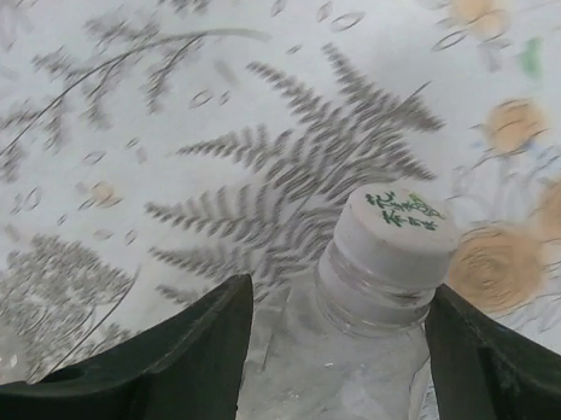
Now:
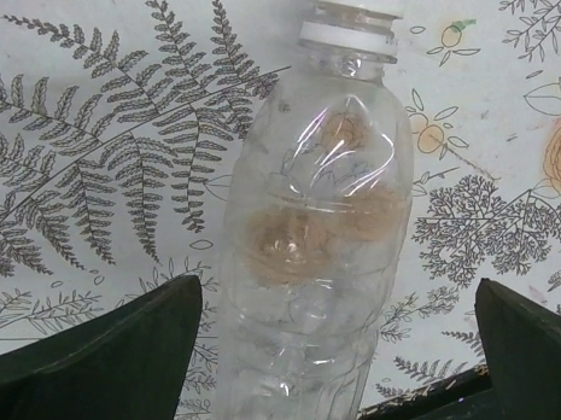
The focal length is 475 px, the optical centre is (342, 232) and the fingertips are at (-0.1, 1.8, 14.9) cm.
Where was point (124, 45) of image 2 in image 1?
[272, 131]
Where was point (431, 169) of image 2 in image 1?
out of view
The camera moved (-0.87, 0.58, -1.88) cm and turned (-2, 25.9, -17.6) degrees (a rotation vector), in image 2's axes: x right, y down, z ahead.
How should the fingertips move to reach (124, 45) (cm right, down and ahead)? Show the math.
Match in image 1: (272, 131)
Lens distortion: small
Without the rotation = (272, 131) rotated by (2, -25.9, 17.6) degrees = (68, 37)
Disparity in x = 68 - 124 = -56 px
Pixels from centre = 68 - 342 = -274 px
Depth = (focal length * move right - pixels from centre * move ahead) / disparity = (475 * (-0.87) - (-274) * (-1.88)) / (-56) = (-413.25 - 515.12) / (-56) = -928.37 / (-56) = 16.6 cm
Right of the camera = (x - centre x) * depth / focal length = (124 - 342) * 16.6 / 475 = -7.6 cm
Down from the camera = (y - centre y) * depth / focal length = (45 - 232) * 16.6 / 475 = -6.5 cm
Offset = (right, down, depth) - fingertips = (-7.6, -6.5, 16.6) - (-0.1, 1.8, 14.9) = (-7.5, -8.3, 1.7) cm
Between the fingers? no
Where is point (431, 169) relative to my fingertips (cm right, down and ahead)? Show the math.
Match in image 1: out of view, so can't triangulate
Depth by eye ≈ 21.2 cm
Right of the camera = (x - centre x) * depth / focal length = (431 - 342) * 21.2 / 475 = 4.0 cm
Down from the camera = (y - centre y) * depth / focal length = (169 - 232) * 21.2 / 475 = -2.8 cm
Offset = (right, down, depth) - fingertips = (4.0, -2.8, 21.2) - (-0.1, 1.8, 14.9) = (4.1, -4.6, 6.3) cm
Between the fingers? no
